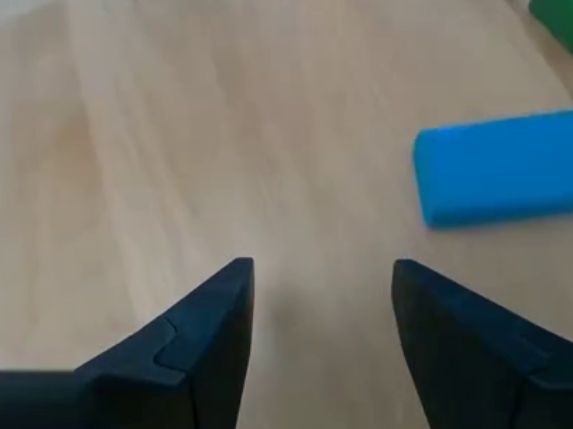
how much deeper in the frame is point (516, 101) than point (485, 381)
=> 7 centimeters
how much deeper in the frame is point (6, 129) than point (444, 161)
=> 4 centimeters
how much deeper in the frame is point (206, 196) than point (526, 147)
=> 2 centimeters
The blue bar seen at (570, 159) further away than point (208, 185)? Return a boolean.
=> false
